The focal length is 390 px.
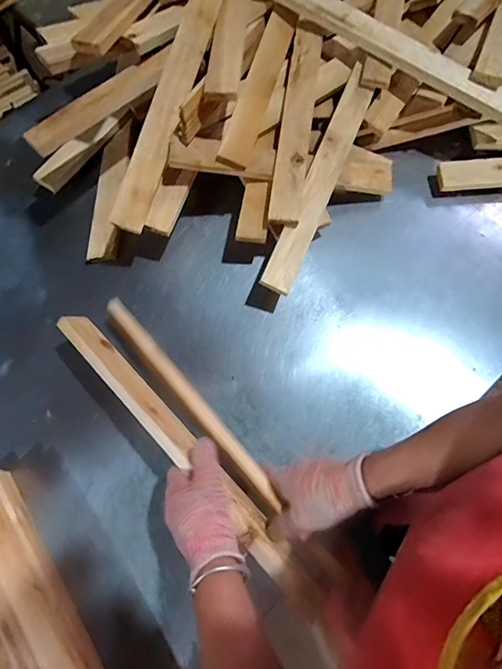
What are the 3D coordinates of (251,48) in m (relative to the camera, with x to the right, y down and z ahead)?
(0.001, -0.498, 0.681)

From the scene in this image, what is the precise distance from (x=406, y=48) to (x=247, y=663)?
0.891 m

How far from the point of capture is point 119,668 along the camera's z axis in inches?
20.96

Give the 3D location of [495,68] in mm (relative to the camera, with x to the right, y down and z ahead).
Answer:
(401, -436, 640)

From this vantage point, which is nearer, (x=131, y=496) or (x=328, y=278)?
(x=131, y=496)

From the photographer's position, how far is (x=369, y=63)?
69.0cm

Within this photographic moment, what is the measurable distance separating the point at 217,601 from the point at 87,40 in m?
0.748

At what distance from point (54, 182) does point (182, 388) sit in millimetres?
473

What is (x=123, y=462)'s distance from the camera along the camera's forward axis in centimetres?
59.4

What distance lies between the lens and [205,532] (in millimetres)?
413

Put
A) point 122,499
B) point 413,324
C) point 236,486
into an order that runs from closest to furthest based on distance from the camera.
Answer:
point 236,486 → point 122,499 → point 413,324

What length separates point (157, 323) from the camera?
0.657 metres

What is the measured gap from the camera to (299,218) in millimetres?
624

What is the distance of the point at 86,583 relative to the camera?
56.2 cm

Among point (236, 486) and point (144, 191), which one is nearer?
point (236, 486)

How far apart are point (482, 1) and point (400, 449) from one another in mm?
781

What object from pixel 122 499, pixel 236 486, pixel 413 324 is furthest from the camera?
pixel 413 324

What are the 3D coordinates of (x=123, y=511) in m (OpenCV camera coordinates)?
(-0.187, 0.260, 0.573)

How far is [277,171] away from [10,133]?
55.5cm

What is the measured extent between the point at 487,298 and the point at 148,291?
0.581m

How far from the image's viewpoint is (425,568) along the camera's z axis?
238 millimetres

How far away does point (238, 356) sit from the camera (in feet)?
2.097
